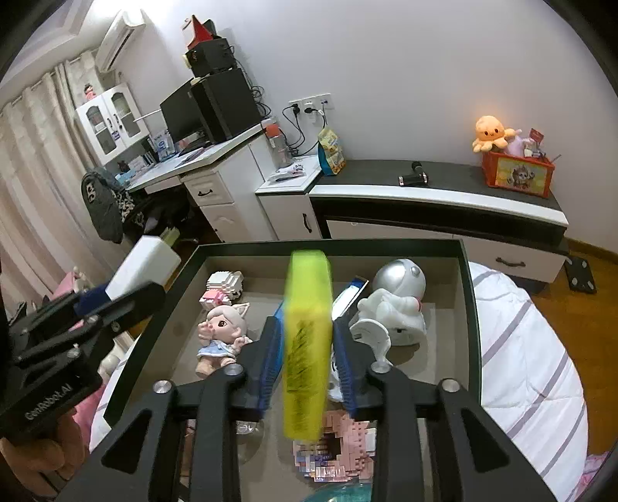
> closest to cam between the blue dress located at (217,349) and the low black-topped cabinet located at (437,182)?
The blue dress sits closer.
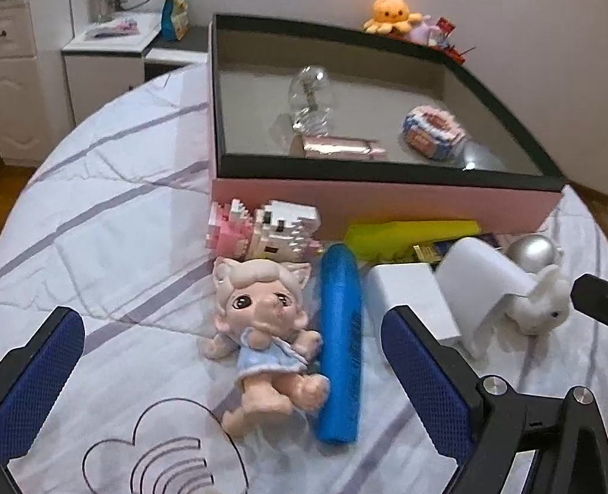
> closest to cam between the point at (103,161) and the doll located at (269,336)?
The doll located at (269,336) sits closer.
